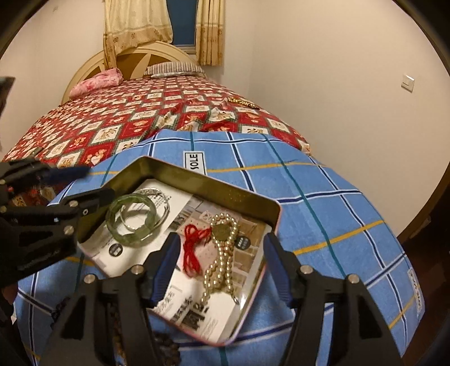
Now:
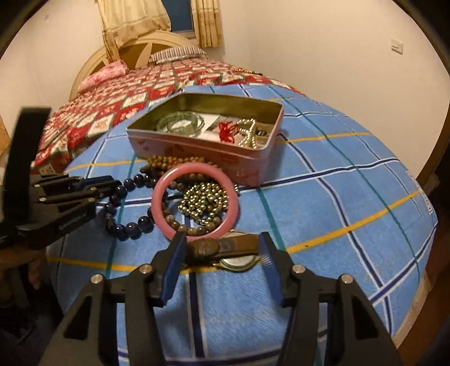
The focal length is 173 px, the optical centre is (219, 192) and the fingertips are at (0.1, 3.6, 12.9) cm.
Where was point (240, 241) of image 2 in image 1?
out of view
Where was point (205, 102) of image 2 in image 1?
[173, 173]
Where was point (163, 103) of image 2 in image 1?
[122, 170]
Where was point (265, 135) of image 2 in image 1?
[247, 249]
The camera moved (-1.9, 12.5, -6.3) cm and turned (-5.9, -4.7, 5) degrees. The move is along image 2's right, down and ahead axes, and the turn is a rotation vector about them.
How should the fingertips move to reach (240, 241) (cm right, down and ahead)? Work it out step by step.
In image 1: out of view, so can't triangulate
Depth ≈ 13.0 cm
Right of the camera = (x − centre x) × depth / focal length = (240 − 219) × 13.0 / 173 = 1.6 cm
Down from the camera = (y − centre y) × depth / focal length = (241 − 192) × 13.0 / 173 = 3.7 cm
Offset = (right, down, depth) − fingertips = (1.6, 3.7, 13.0) − (0.1, 3.6, 12.9) = (1.5, 0.1, 0.1) cm
Would closing now pinch that exact spot? yes
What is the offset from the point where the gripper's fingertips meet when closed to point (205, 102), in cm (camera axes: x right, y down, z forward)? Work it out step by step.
In image 1: (173, 173)
Lens distortion: too large to triangulate
Depth ≈ 29.0 cm
Right of the camera ≈ -2.7 cm
Down from the camera ≈ -16.6 cm
Offset = (right, down, depth) − fingertips = (-2.7, -16.6, 29.0) − (0.1, 3.6, 12.9) = (-2.8, -20.2, 16.1) cm
Would closing now pinch that exact spot? no
